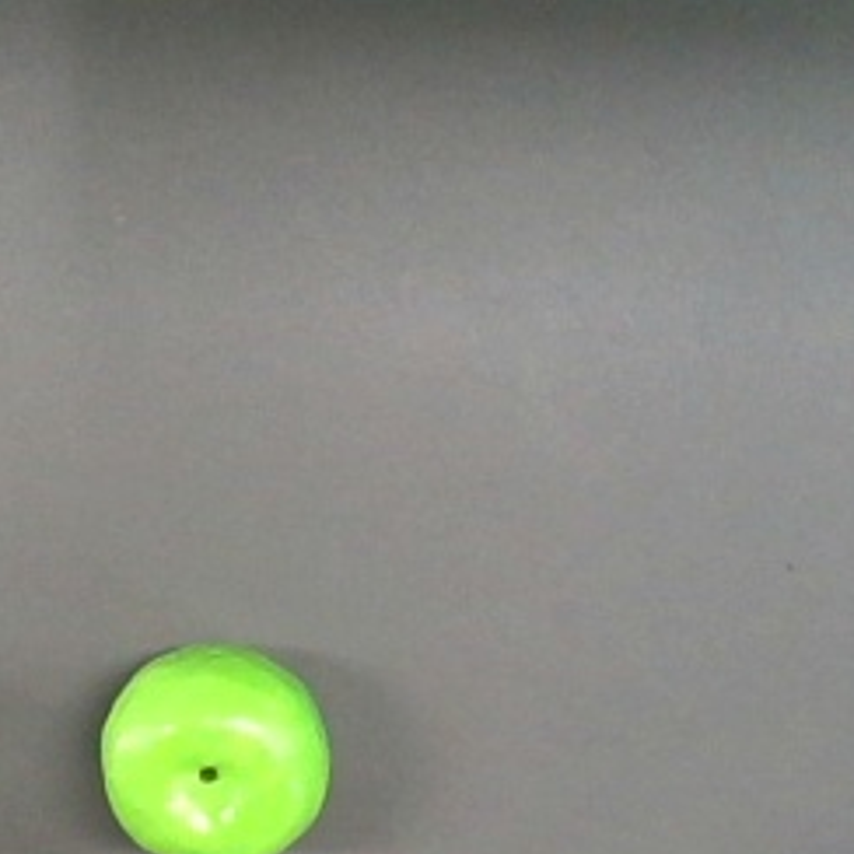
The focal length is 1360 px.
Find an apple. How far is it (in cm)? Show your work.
Position in the image: (211, 754)
Edge pixels: (99, 757), (330, 757)
Span in pixels = 330 − 99 = 231 px
True span ≈ 7.8 cm
Depth = focal length × true span / span in pixels = 1360 × 7.8 / 231 = 45.9 cm
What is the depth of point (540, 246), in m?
0.481
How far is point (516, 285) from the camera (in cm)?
48.4
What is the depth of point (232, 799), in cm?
45.0
